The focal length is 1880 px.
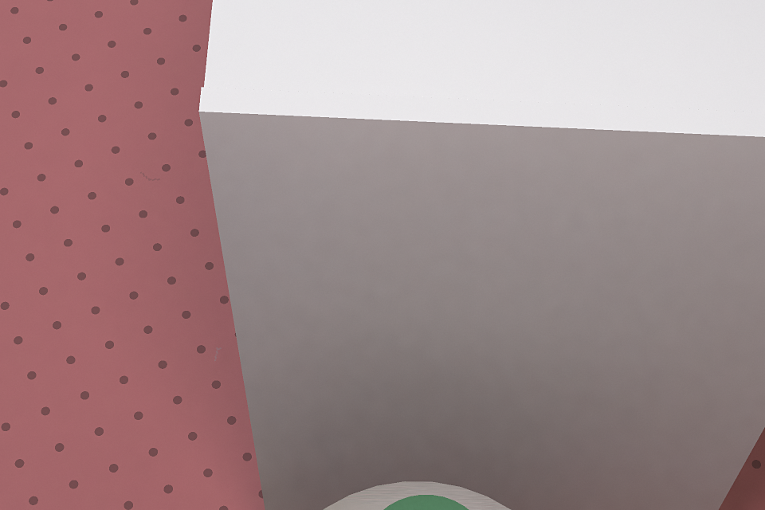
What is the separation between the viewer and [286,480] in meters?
0.637

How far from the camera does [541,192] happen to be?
435mm

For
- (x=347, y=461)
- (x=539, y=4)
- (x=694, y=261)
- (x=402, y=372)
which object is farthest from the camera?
(x=347, y=461)

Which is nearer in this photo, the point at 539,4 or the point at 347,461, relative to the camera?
the point at 539,4

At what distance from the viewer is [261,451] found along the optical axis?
611 mm

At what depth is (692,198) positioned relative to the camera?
0.434 metres

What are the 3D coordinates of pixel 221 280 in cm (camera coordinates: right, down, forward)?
(-6.8, 1.1, 79.0)

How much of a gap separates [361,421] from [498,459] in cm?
5.3

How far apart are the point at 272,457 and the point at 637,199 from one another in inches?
8.62

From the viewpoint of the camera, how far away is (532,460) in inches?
23.89

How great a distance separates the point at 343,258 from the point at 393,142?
0.209 feet

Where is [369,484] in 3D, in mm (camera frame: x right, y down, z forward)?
(-4, 78, 637)

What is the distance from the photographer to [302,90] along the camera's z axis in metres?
0.411

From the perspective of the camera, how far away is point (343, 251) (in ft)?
1.540

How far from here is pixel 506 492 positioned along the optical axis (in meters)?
0.638

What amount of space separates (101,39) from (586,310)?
0.404 metres

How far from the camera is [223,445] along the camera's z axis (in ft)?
2.491

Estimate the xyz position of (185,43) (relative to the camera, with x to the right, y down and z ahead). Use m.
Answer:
(-0.088, -0.095, 0.839)

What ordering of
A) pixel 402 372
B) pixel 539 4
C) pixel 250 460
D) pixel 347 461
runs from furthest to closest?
1. pixel 250 460
2. pixel 347 461
3. pixel 402 372
4. pixel 539 4

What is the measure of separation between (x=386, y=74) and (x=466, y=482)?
248mm

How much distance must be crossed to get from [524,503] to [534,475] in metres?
0.030

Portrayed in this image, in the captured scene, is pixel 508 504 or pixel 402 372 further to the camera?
pixel 508 504
